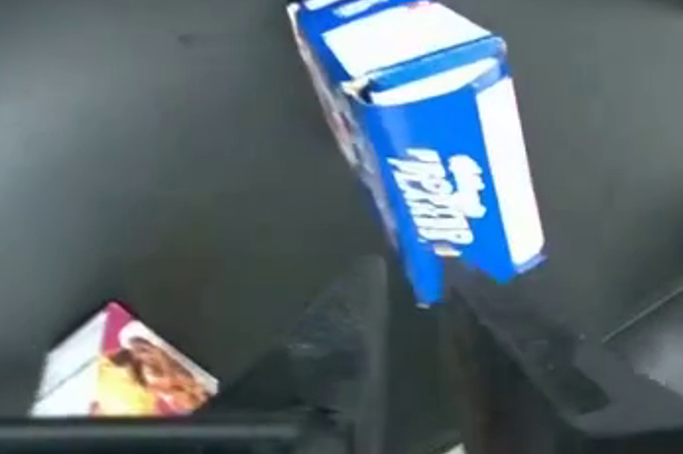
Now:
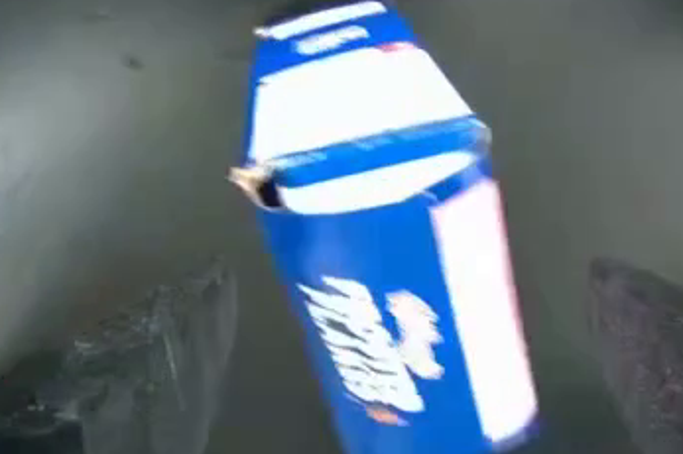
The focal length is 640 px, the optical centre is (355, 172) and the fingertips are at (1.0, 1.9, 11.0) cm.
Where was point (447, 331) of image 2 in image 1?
[487, 180]
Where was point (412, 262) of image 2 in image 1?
[464, 132]
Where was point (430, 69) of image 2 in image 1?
[449, 14]
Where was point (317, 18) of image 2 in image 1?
out of view
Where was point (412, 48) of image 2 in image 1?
[430, 3]
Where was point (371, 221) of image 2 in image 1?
[437, 105]
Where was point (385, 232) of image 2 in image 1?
[447, 112]
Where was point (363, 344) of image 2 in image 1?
[432, 196]
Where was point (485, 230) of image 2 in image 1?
[508, 105]
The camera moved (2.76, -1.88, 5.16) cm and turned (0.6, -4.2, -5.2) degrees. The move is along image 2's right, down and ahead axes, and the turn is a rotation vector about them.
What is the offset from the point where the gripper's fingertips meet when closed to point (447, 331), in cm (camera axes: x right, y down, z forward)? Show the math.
Same point in image 1: (487, 180)
Lens distortion: small
Corrected for the turn = (487, 180) rotated by (-0.6, 4.2, 5.2) degrees = (535, 201)
Disparity in y = 201 − 331 = -130 px
Pixels from centre = 201 − 172 = 29 px
Depth = (focal length × move down − pixels from centre × move ahead) ÷ disparity = (640 × (-1.88) − 29 × 5.16) ÷ (-130) = (-1203.2 − 149.64) ÷ (-130) = -1352.84 ÷ (-130) = 10.4 cm
Right of the camera = (x − centre x) × depth ÷ focal length = (447 − 355) × 10.4 ÷ 640 = 1.5 cm
Down from the camera = (y − centre y) × depth ÷ focal length = (331 − 172) × 10.4 ÷ 640 = 2.6 cm
Offset = (right, down, depth) − fingertips = (1.5, 2.6, 10.4) − (1.0, 1.9, 11.0) = (0.5, 0.7, -0.6) cm
Between the fingers? yes
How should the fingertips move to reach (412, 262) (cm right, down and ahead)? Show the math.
Same point in image 1: (464, 132)
Lens distortion: small
Corrected for the turn = (464, 132) rotated by (-0.6, 4.2, 5.2) degrees = (516, 150)
Disparity in y = 150 − 262 = -112 px
Pixels from centre = 150 − 172 = -22 px
Depth = (focal length × move down − pixels from centre × move ahead) ÷ disparity = (640 × (-1.88) − (-22) × 5.16) ÷ (-112) = (-1203.2 − (-113.52)) ÷ (-112) = -1089.68 ÷ (-112) = 9.7 cm
Right of the camera = (x − centre x) × depth ÷ focal length = (412 − 355) × 9.7 ÷ 640 = 0.9 cm
Down from the camera = (y − centre y) × depth ÷ focal length = (262 − 172) × 9.7 ÷ 640 = 1.4 cm
Offset = (right, down, depth) − fingertips = (0.9, 1.4, 9.7) − (1.0, 1.9, 11.0) = (-0.1, -0.5, -1.3) cm
Between the fingers? yes
